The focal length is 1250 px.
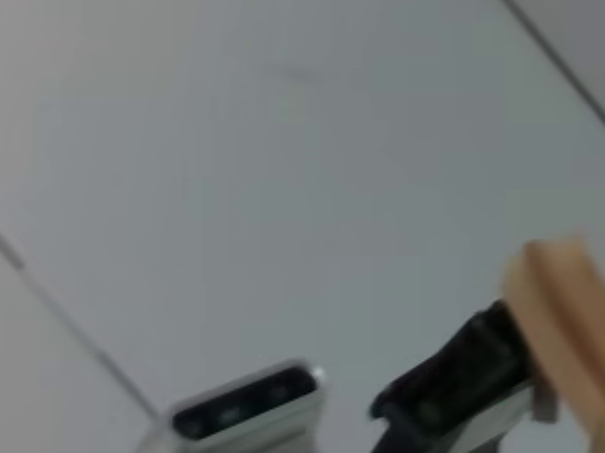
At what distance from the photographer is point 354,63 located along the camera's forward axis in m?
0.939

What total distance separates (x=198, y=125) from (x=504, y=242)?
0.244 m

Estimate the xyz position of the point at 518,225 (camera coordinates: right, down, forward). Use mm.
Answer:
(165, -1, 951)

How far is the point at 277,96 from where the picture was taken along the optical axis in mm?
927

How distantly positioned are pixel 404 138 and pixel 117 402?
11.02 inches

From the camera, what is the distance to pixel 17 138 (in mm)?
895

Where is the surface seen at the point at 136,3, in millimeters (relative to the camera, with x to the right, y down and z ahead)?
(-117, -159, 916)

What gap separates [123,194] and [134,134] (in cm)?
4.3

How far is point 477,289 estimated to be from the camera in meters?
0.941

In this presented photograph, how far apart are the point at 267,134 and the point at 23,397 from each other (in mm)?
247

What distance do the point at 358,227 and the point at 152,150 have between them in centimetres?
15.7

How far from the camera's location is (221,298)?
908 millimetres

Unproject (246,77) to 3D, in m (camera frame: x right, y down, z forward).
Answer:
(-0.040, -0.108, 0.925)

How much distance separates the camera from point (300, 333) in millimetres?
915

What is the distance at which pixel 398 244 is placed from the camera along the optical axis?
93.4 cm

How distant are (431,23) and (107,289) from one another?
0.310 meters

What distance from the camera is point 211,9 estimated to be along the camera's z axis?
925 mm

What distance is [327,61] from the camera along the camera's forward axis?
93.6cm
